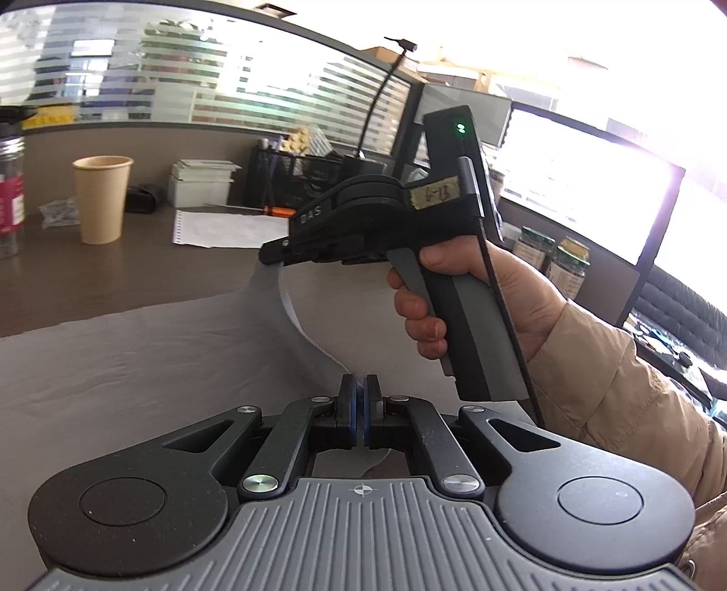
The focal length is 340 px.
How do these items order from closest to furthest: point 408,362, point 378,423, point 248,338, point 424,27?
point 378,423 < point 248,338 < point 408,362 < point 424,27

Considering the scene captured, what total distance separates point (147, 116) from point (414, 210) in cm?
50.1

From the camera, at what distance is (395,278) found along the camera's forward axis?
0.780 ft

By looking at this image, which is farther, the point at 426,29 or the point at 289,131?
the point at 426,29

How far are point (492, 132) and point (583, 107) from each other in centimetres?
366.4

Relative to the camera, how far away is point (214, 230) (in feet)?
1.400

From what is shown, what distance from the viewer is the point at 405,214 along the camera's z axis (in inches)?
7.92

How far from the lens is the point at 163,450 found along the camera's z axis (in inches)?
2.53

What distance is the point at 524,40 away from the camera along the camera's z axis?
2.906 m

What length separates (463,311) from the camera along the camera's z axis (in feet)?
0.667

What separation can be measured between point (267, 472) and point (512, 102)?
816mm

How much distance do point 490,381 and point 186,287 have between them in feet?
0.882

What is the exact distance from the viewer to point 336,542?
0.147 feet

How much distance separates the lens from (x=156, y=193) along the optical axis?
1.394ft

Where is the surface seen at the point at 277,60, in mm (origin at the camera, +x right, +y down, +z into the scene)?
(-157, -454, 501)

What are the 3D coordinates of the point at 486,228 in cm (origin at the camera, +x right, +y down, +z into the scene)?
(8.0, -4.8, 20.4)

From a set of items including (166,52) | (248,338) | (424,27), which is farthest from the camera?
(424,27)

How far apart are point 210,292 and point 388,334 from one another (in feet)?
0.563

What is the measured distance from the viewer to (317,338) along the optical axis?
281mm

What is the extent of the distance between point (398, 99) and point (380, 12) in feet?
12.978

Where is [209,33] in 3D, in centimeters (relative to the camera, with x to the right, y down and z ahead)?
(-25.5, -45.1, 38.8)

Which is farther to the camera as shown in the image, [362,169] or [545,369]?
[362,169]

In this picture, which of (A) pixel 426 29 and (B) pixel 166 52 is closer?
(B) pixel 166 52
